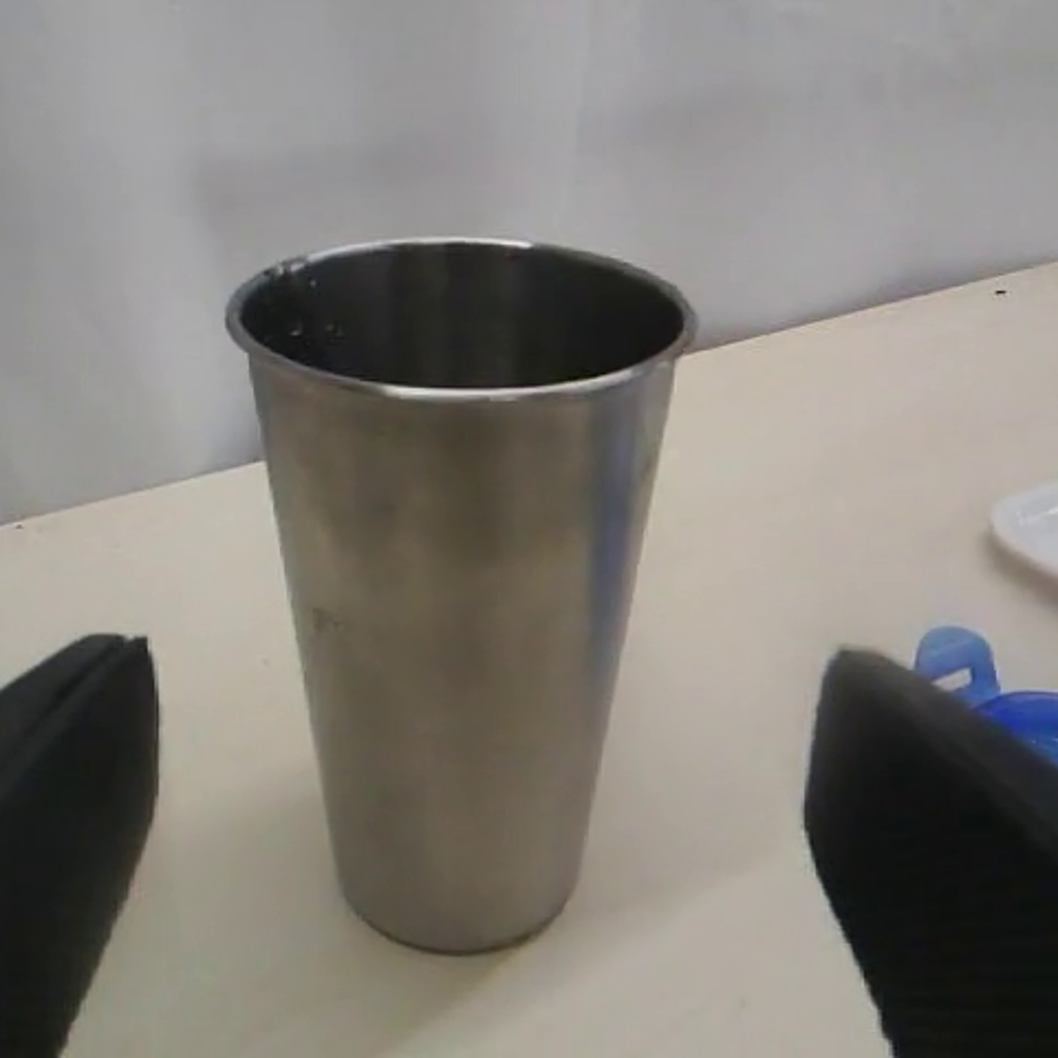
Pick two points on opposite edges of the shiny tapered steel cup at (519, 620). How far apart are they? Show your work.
Real size ≈ 15.4 cm
Opposite edges: (444, 239), (573, 887)
Size in pixels = √((573 − 444)² + (887 − 239)²) = 661 px
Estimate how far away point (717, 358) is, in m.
0.560
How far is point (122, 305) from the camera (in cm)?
41.4
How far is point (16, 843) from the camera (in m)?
0.089
